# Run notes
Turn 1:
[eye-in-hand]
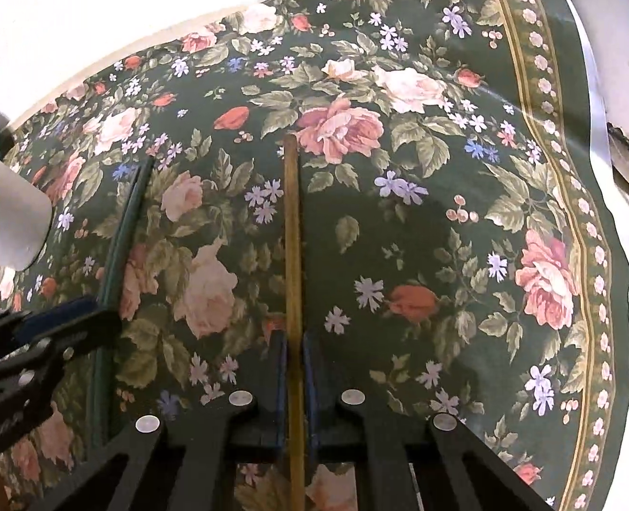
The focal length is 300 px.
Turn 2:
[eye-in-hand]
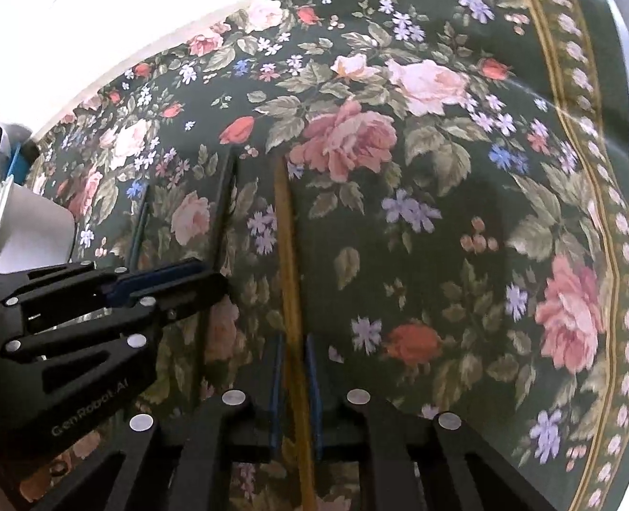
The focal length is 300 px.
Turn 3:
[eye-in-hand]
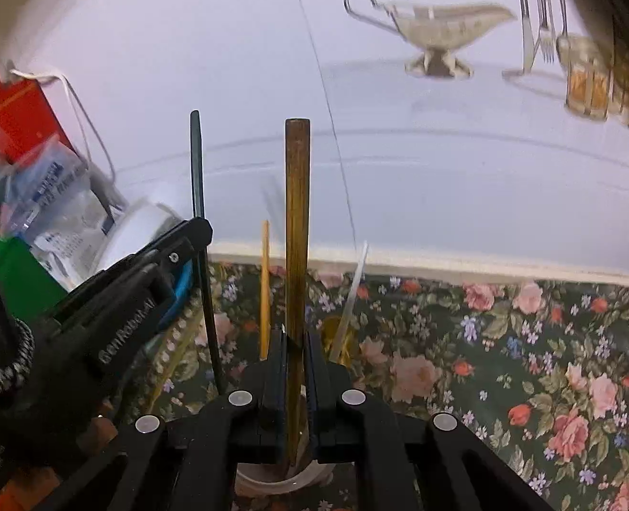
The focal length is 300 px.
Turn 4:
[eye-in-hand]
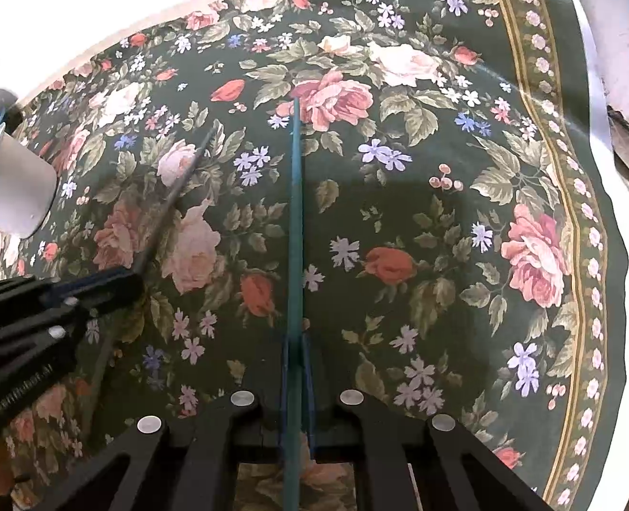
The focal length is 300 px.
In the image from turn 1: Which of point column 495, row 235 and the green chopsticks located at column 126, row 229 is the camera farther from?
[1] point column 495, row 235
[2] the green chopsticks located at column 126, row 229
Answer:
[2] the green chopsticks located at column 126, row 229
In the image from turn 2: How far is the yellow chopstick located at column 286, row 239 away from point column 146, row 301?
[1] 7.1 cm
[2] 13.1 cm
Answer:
[1] 7.1 cm
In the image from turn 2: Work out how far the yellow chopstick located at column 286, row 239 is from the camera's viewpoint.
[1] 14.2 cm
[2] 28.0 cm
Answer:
[1] 14.2 cm
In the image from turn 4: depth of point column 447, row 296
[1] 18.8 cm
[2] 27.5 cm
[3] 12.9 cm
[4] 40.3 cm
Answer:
[3] 12.9 cm
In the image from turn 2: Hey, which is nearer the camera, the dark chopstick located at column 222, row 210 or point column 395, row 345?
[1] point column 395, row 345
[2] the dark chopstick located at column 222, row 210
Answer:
[1] point column 395, row 345
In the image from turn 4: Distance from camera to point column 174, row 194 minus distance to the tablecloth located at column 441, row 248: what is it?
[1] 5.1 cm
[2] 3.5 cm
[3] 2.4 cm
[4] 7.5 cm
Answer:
[2] 3.5 cm
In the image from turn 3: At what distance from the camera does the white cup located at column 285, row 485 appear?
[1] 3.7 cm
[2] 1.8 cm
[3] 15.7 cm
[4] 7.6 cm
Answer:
[3] 15.7 cm
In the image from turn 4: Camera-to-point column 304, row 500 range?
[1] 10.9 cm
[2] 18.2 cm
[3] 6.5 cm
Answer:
[1] 10.9 cm
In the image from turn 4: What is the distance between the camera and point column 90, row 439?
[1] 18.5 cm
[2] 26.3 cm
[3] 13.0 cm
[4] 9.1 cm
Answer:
[3] 13.0 cm
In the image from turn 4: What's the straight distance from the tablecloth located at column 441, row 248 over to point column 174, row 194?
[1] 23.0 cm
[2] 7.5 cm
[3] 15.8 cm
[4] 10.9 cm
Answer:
[3] 15.8 cm
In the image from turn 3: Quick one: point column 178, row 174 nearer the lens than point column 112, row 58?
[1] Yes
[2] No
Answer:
[2] No
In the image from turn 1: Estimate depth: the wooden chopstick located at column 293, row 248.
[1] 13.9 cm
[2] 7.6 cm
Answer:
[1] 13.9 cm
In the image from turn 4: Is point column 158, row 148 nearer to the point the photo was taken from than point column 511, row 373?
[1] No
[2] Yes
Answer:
[1] No
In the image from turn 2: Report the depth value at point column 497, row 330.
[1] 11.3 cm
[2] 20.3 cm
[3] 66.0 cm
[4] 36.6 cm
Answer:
[1] 11.3 cm
